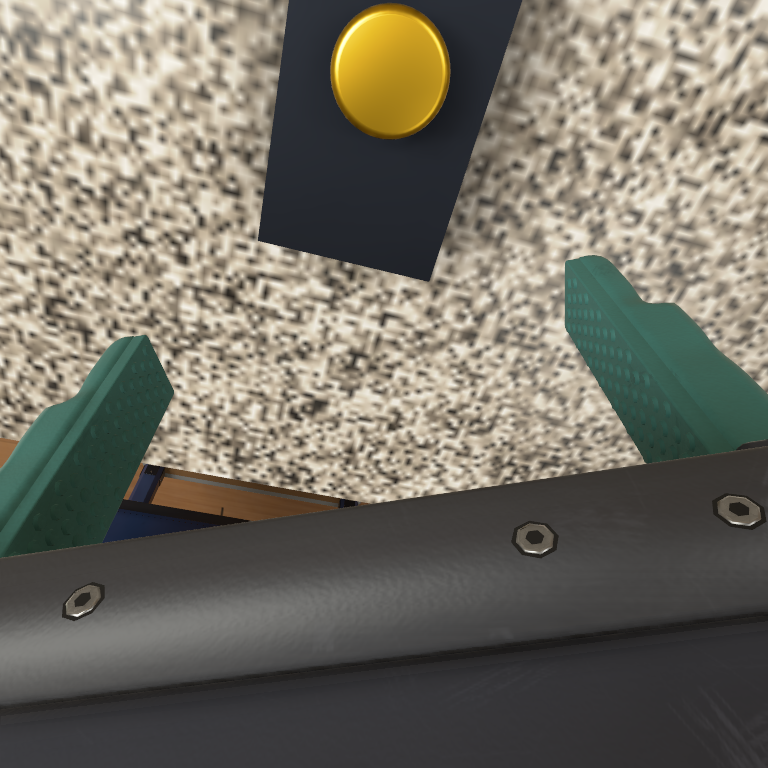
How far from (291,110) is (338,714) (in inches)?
11.09

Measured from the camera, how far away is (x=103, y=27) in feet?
1.013

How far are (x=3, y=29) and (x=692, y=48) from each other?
382mm

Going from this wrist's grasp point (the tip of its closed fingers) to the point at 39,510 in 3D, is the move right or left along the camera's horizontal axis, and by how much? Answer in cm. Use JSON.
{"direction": "left", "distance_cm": 5.4}

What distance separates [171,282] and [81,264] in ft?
0.201

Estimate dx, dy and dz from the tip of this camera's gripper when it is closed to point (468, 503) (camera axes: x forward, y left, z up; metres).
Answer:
(-0.087, -0.017, -0.028)

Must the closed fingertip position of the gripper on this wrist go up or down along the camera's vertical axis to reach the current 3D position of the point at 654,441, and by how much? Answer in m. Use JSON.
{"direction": "down", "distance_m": 0.025}

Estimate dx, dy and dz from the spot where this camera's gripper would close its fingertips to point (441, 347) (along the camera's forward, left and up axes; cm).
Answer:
(27.7, -5.1, 1.3)

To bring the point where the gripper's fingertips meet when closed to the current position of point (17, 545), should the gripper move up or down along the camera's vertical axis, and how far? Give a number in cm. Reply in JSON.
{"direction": "down", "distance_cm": 4.2}

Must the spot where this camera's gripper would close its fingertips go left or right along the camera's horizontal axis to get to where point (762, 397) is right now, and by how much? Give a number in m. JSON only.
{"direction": "right", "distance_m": 0.067}

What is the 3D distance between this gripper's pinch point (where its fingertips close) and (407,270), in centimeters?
18.0

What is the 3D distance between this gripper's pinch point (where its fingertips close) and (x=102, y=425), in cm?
6.6

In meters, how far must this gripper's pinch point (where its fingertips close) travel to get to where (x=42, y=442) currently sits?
0.077

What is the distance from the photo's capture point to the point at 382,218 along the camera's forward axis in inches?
12.02

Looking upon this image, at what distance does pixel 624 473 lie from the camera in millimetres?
64

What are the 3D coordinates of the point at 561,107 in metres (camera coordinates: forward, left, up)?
(0.331, -0.105, 0.163)

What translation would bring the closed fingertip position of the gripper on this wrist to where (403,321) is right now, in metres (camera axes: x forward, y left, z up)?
(0.264, -0.022, 0.032)

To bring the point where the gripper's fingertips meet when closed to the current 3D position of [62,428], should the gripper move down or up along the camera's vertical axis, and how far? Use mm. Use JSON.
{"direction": "down", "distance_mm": 24}

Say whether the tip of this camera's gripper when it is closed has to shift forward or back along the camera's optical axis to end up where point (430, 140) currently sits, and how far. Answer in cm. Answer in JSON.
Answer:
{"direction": "forward", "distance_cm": 13.0}

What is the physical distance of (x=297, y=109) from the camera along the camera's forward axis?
274mm
